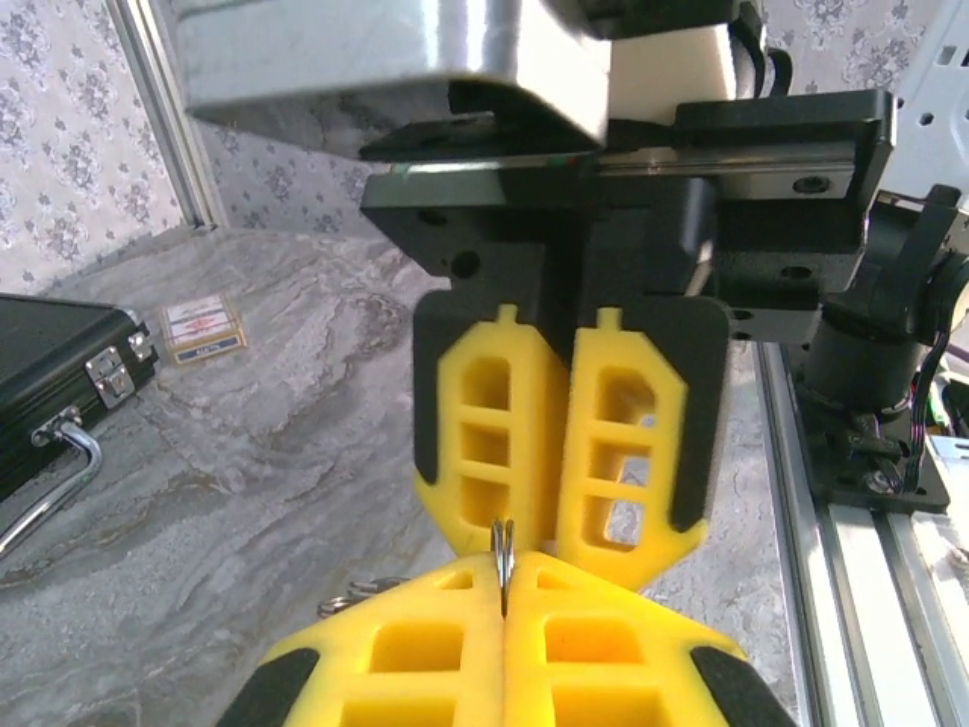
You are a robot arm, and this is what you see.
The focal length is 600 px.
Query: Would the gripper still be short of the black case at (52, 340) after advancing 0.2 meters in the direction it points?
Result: yes
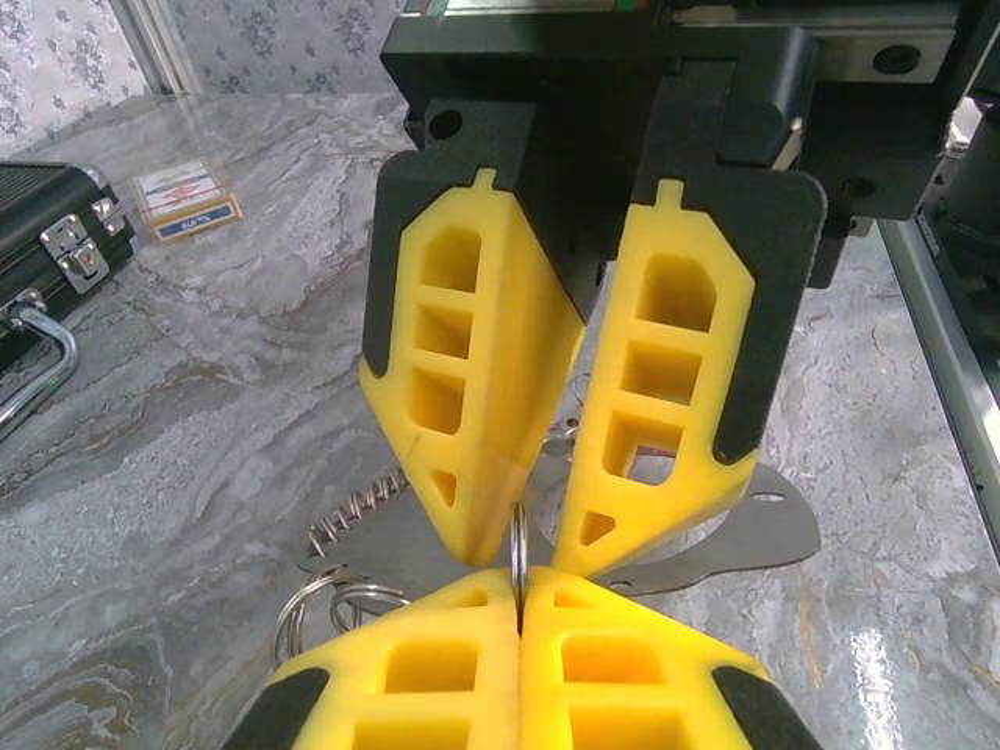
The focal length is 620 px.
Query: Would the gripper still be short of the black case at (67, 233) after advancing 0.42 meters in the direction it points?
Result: no
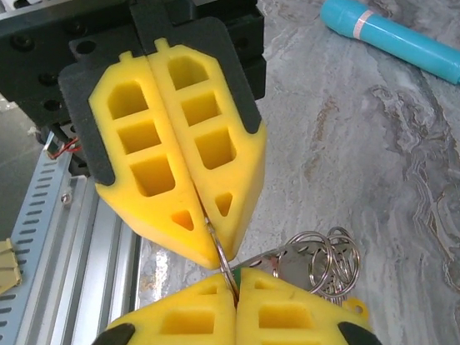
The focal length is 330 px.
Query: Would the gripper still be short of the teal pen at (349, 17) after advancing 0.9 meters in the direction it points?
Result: no
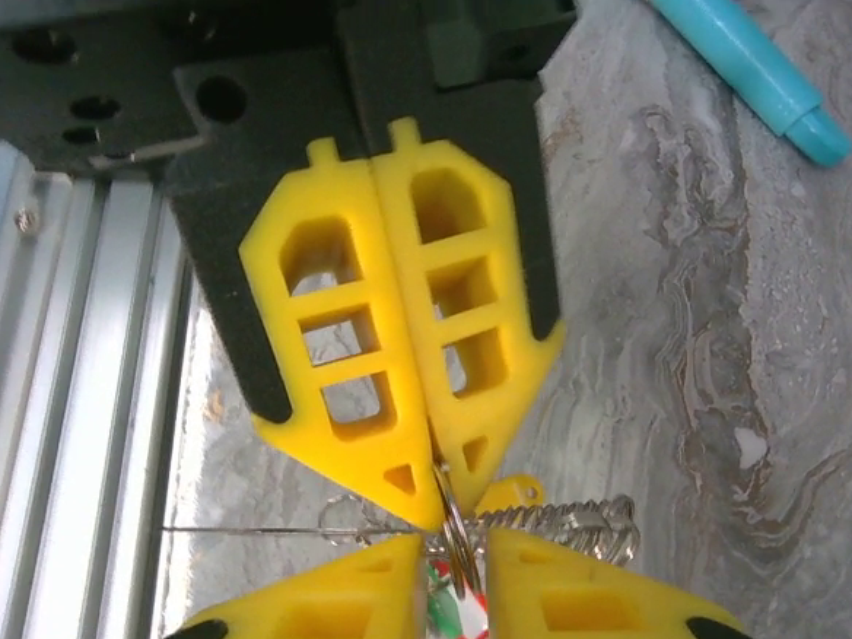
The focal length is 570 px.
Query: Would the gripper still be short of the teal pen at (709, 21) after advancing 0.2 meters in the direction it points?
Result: yes
